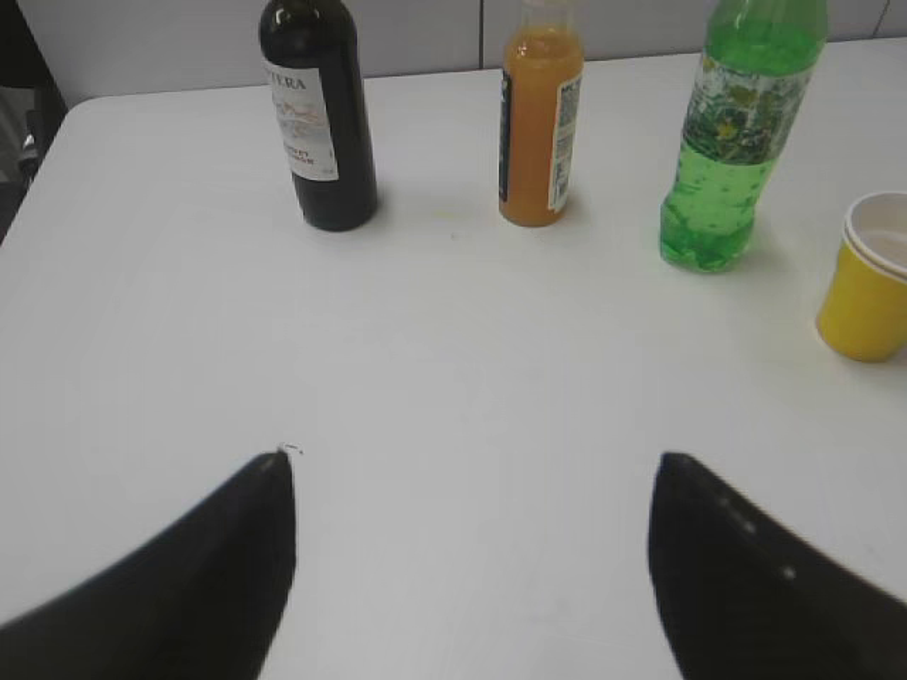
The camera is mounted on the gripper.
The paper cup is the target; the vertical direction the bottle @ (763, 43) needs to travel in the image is down.
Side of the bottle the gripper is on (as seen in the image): left
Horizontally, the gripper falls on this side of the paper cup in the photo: left
